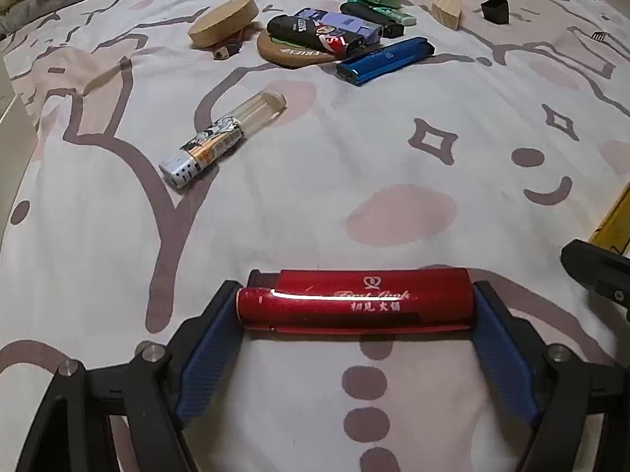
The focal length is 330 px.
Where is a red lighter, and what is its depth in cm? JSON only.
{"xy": [356, 305], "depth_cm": 10.1}
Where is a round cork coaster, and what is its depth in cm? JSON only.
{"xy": [298, 53], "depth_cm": 21.1}
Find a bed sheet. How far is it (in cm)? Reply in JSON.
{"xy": [463, 121], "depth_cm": 17.7}
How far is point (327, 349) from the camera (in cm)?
10.1
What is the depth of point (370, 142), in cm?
16.3
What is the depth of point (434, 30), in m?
0.268
